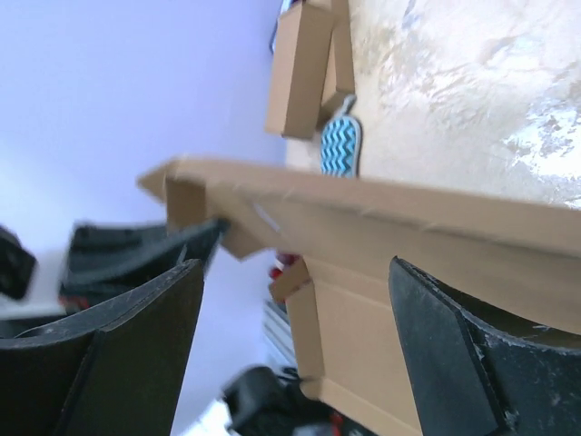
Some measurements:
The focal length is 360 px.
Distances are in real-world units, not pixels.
Q1. How far is the spot at (360,342) to the spot at (258,183)?
A1. 20.3 centimeters.

Q2. camera to the spot at (113,276) distance pls
A2. 26.1 centimeters.

Q3. need distance the spot at (241,420) to the spot at (113,276)
A3. 26.8 centimeters.

Q4. how far away is the spot at (111,111) from the camera in this shot
A4. 62.4 centimeters.

Q5. From this vantage point, how far off is the spot at (76,117)?
A5. 60.5 centimeters.

Q6. camera to the spot at (360,342) distance pls
A6. 31.9 centimeters.

Q7. Identify whichever of the spot at (241,420) and the spot at (439,390) lies farther from the camera.
A7. The spot at (241,420).

